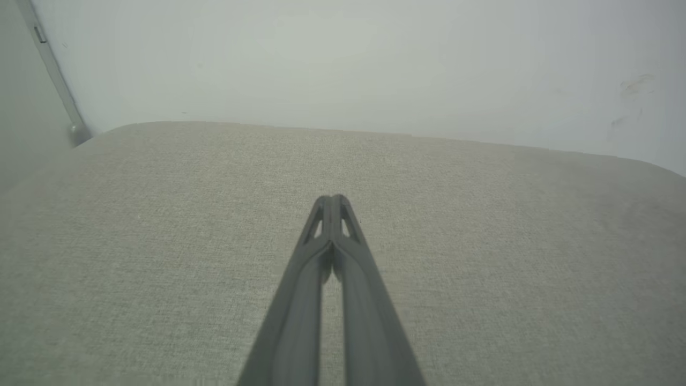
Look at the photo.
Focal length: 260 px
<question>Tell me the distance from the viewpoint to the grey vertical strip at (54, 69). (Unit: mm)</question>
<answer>577 millimeters</answer>
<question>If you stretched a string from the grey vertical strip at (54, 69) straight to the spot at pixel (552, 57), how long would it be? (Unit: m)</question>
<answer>1.15 meters</answer>
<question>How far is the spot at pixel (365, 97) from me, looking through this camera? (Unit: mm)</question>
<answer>623 millimeters</answer>
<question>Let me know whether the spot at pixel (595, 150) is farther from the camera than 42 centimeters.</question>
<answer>yes</answer>
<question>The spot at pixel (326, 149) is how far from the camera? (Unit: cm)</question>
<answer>39 centimeters</answer>
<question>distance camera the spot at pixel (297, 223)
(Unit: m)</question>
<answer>0.25 meters</answer>
